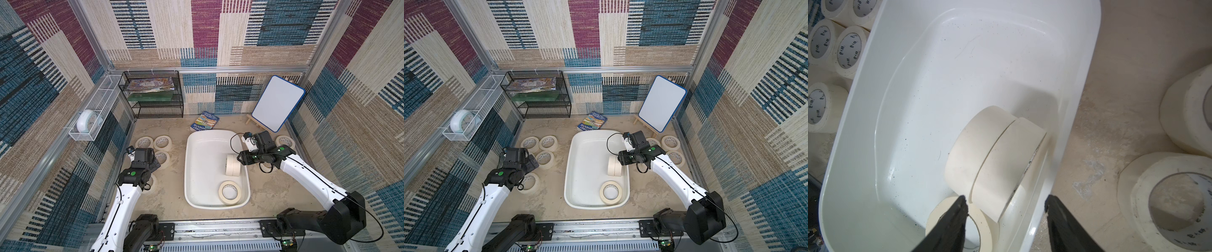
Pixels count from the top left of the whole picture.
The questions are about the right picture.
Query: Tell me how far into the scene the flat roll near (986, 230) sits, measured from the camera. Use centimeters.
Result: Around 21.0 cm.
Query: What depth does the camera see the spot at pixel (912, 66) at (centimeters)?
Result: Around 29.5 cm.
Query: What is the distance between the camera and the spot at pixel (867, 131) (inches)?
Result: Around 10.3 in.
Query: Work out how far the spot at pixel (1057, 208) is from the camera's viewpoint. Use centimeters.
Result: Around 8.0 cm.
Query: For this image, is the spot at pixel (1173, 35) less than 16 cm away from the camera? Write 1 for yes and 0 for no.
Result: 0
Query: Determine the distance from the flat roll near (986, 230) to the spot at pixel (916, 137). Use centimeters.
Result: Around 22.3 cm.
